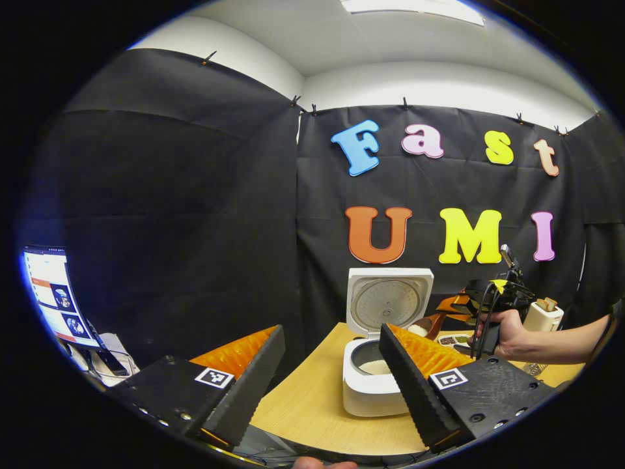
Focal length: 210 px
sensor-to-point (467, 283) distance = 74.5 cm
sensor-to-point (367, 155) distance = 93.3 cm
sensor-to-point (271, 150) distance = 88.1 cm
